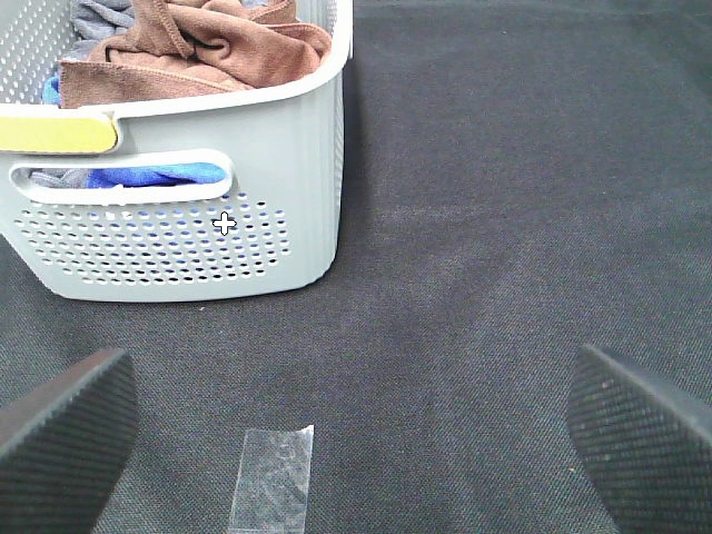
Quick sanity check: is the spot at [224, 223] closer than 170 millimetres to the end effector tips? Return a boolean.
False
